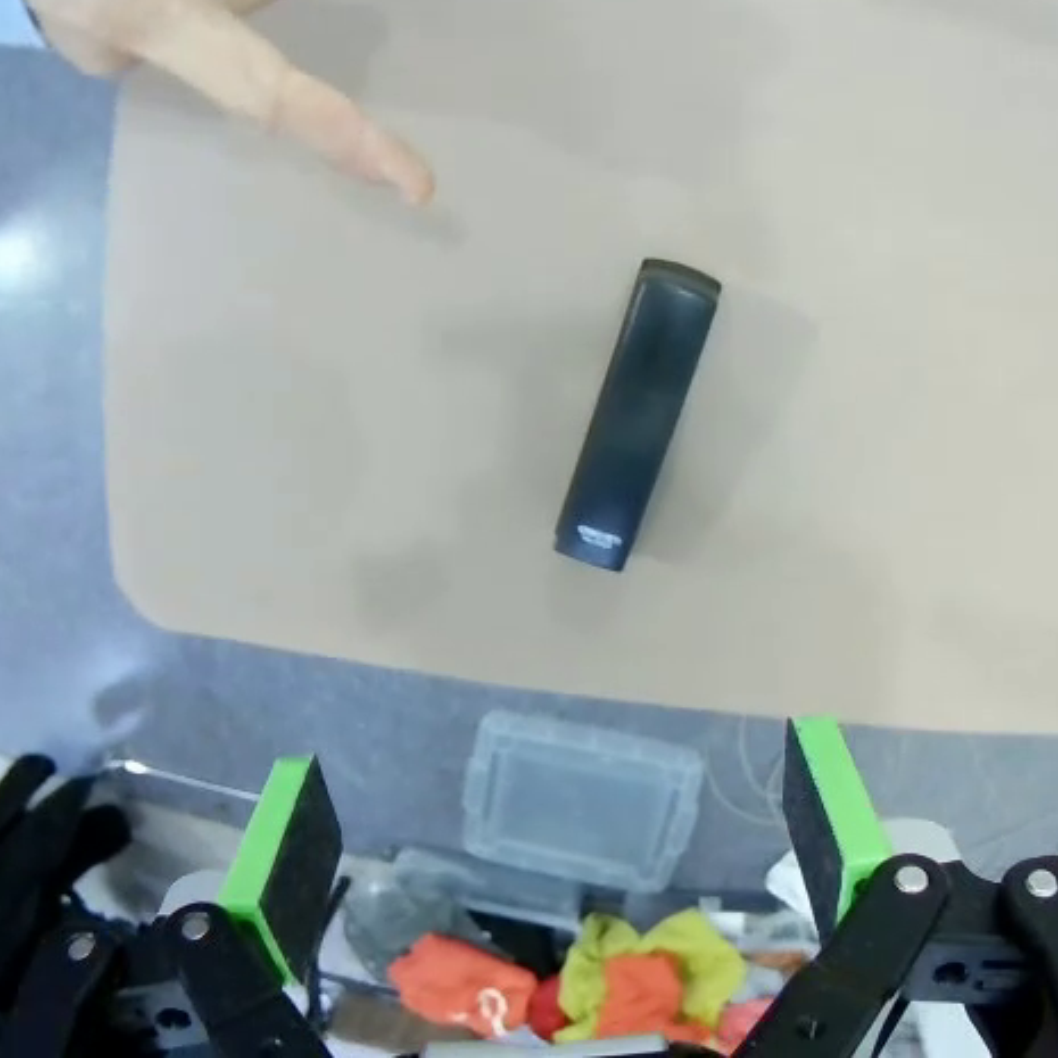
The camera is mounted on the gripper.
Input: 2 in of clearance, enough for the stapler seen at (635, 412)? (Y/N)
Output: Y
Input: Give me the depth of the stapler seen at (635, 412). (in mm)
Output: 287 mm
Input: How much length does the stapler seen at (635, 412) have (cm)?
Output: 11.7 cm
